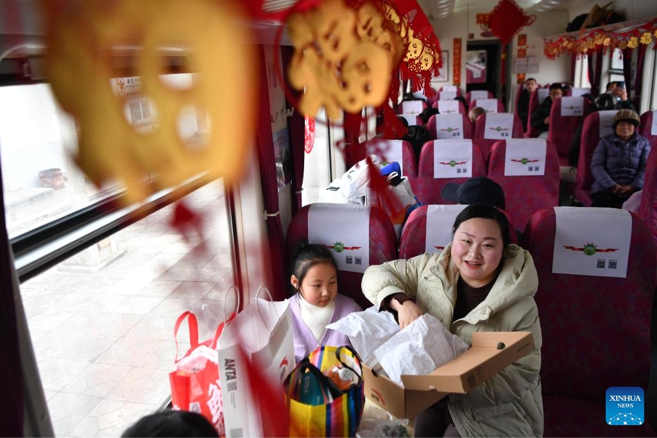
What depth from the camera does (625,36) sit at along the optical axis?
5.87 metres

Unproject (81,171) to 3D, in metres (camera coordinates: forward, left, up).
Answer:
(0.41, 0.21, 0.04)

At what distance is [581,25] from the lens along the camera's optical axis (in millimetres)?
8344

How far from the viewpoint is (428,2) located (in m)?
6.18

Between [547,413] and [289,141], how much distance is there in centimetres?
149

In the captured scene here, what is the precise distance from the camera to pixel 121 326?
83.4 inches

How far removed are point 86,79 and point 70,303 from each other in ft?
5.38

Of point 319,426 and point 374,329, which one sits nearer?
point 319,426

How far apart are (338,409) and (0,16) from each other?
1.03 m

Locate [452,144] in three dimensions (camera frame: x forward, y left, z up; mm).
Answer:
(3305, -853, 511)

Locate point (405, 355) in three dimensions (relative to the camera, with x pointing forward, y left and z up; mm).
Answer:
(1317, -210, -374)

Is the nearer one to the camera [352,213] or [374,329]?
[374,329]

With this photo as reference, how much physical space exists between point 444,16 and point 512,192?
8690 millimetres

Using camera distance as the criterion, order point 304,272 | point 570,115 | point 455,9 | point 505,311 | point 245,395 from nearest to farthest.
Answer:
1. point 245,395
2. point 505,311
3. point 304,272
4. point 570,115
5. point 455,9

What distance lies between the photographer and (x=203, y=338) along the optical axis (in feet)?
4.63

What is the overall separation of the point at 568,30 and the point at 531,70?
79.5 inches

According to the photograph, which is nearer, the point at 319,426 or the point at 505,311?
the point at 319,426

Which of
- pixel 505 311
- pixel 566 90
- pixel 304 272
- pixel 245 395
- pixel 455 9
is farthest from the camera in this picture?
pixel 455 9

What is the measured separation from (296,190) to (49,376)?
1306mm

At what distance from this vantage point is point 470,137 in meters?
4.73

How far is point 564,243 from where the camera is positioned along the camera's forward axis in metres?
1.78

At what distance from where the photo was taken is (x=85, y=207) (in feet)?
2.15

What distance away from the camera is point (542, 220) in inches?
71.4
